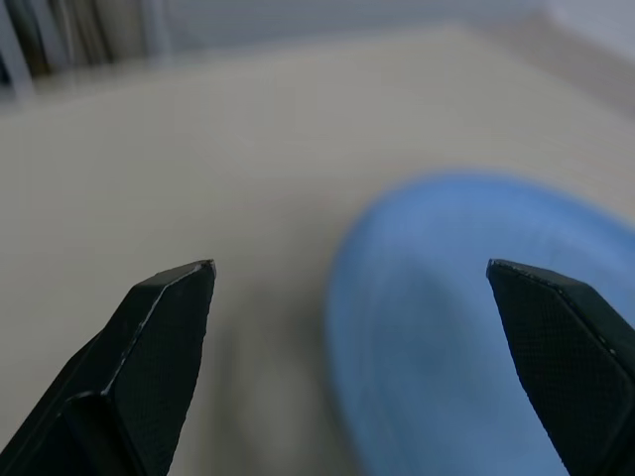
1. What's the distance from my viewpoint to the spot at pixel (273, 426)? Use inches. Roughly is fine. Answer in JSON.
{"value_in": 5}
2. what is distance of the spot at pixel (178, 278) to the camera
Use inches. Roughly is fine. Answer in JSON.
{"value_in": 3}
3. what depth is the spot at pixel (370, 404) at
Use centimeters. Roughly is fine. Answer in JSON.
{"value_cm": 13}
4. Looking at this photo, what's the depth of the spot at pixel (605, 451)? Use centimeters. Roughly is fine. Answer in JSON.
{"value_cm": 6}
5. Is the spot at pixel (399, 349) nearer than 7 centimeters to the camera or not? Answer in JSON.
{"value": false}
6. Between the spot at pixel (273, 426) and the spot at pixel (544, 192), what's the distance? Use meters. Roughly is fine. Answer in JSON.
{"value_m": 0.20}
